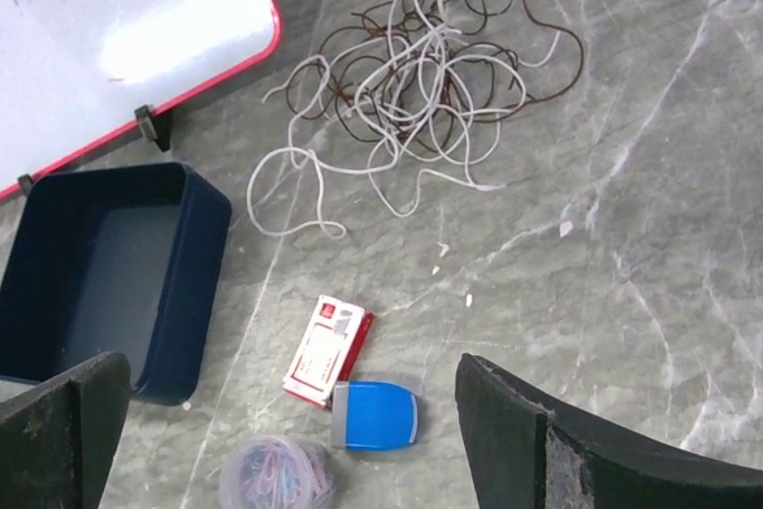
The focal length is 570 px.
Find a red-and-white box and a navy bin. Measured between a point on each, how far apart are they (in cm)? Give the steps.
Red-and-white box: pixel (338, 324), depth ≈ 38.7 cm
Navy bin: pixel (109, 281), depth ≈ 51.2 cm
Gap in the image plane ≈ 20.5 cm
Depth gap = 51.2 - 38.7 = 12.5 cm
Straight-line distance = √(gap in the image plane² + depth gap²) = √(20.5² + 12.5²) = 24.0 cm
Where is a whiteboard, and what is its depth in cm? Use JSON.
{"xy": [17, 69], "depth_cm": 52.0}
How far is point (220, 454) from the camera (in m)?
0.41
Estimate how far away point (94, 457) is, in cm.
12.5
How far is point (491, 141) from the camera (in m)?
0.40
